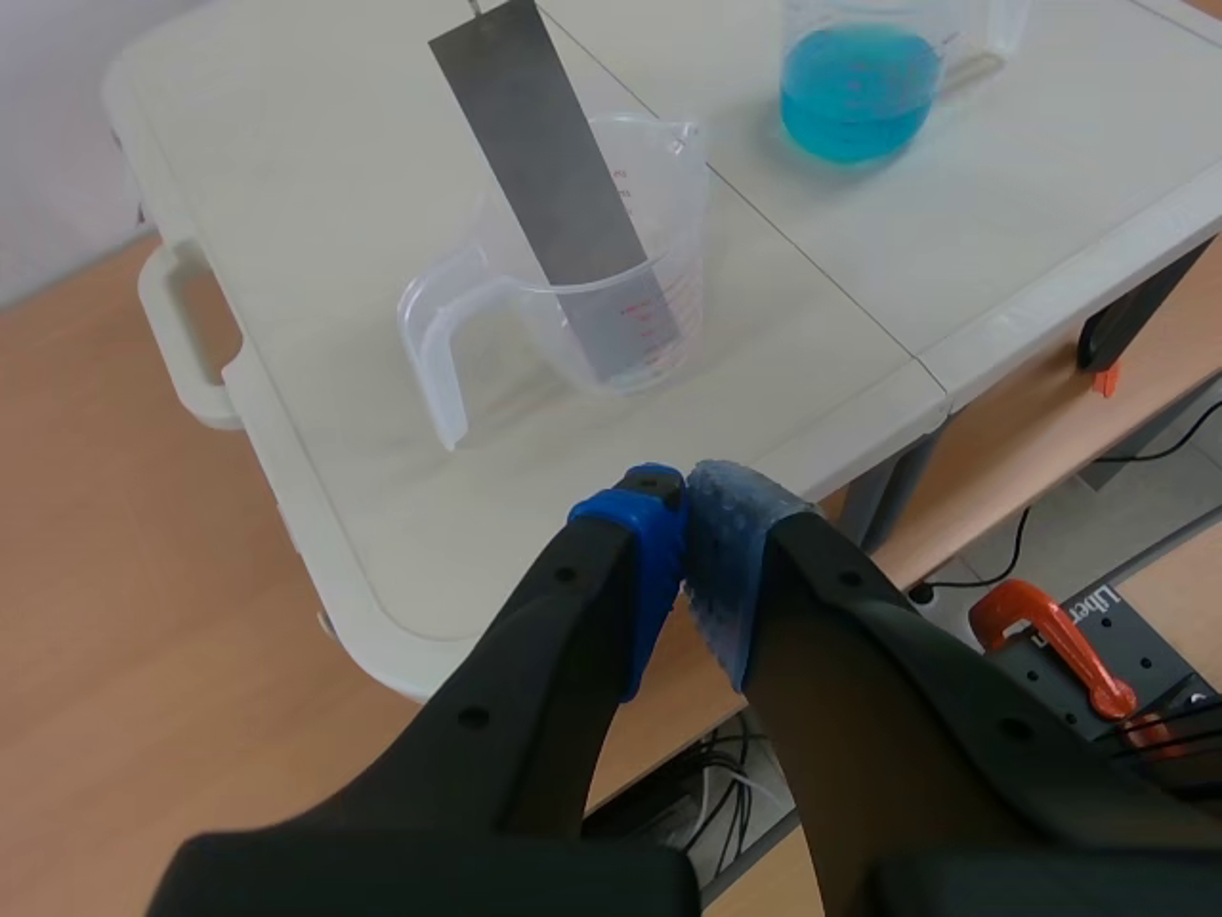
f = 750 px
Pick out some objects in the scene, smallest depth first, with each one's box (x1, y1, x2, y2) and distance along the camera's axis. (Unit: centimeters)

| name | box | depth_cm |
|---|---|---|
| gray metal plate | [430, 0, 678, 380] | 28.5 |
| clear plastic measuring cup | [399, 115, 708, 449] | 29.4 |
| clear plastic measuring cup | [781, 0, 1029, 162] | 34.3 |
| red clamp | [968, 581, 1138, 720] | 47.7 |
| red clamp | [1092, 361, 1121, 399] | 54.4 |

